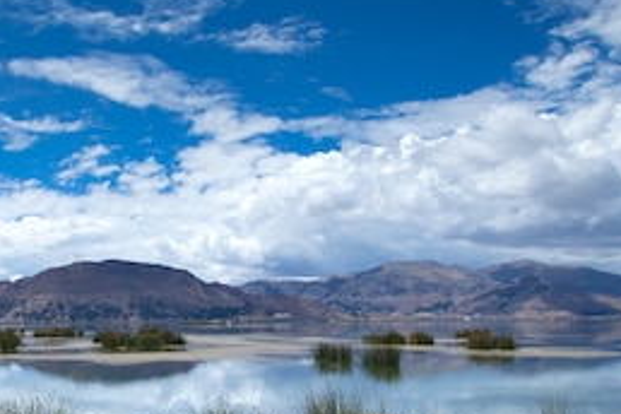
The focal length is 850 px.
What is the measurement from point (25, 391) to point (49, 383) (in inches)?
79.8

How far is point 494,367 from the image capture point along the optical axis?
1003 inches

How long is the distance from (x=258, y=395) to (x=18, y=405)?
7.37 meters

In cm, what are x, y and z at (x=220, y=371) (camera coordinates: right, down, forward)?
(-245, 449, 2254)

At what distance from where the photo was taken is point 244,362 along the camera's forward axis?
26.4m

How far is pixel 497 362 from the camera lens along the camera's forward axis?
1081 inches

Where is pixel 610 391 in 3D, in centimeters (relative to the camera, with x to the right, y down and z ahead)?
(617, 394, 1863)

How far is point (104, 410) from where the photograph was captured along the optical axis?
13995mm

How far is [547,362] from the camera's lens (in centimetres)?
2763

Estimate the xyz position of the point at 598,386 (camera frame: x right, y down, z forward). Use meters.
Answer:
(6.30, 4.08, 19.78)

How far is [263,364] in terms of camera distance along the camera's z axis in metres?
25.5

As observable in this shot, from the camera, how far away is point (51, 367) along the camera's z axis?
2382 cm

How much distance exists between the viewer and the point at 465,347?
36.5 meters

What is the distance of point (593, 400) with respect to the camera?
16.7 meters
